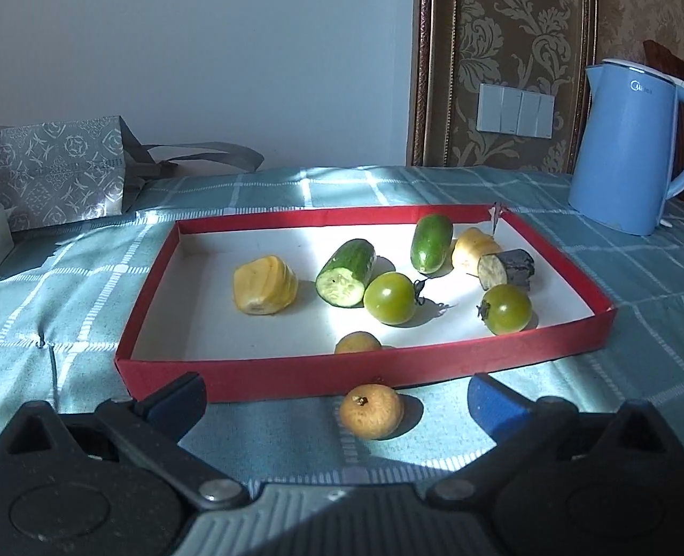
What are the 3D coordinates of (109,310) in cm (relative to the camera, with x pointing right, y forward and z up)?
(-17.8, 26.7, -2.5)

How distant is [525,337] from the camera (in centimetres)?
20.8

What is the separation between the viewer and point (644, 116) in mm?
374

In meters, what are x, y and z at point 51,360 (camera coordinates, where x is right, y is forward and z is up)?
(-0.199, 0.215, -0.056)

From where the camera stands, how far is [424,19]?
0.533 meters

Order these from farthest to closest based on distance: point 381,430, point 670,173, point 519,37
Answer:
point 519,37 > point 670,173 > point 381,430

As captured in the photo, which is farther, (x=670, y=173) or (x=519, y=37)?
(x=519, y=37)

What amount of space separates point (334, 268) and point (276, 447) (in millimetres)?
124

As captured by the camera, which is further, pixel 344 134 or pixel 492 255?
pixel 344 134

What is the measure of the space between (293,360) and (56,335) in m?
0.193

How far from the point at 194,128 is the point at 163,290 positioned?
49.1cm

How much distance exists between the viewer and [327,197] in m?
0.472

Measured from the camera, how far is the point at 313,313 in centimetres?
27.1

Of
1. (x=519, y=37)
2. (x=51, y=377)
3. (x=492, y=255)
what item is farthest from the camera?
(x=519, y=37)

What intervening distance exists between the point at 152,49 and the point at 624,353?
782mm

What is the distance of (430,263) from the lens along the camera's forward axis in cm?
31.0

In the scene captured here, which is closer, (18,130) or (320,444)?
(320,444)

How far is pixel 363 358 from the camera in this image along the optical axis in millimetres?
194

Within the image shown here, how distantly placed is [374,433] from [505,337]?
0.088 meters

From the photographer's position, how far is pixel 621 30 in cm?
62.2

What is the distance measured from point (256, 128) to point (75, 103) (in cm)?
36.6

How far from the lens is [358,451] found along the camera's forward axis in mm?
182

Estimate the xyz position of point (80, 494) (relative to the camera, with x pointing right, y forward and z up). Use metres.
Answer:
(-0.045, 0.050, -0.037)
